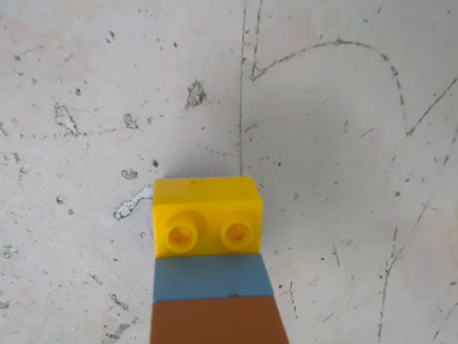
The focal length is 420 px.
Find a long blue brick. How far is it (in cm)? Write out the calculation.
Position in the image: (207, 277)
Edge pixels: (154, 280), (267, 274)
Size in the image = sqrt((267 - 154)^2 + (280 - 274)^2) = 113 px
True size: about 3.1 cm
Distance from the camera = focal length * true size / size in the image = 420 * 3.1 / 113 = 11.5 cm
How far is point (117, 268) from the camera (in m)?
0.19
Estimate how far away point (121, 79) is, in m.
0.16
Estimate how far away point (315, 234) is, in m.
0.20
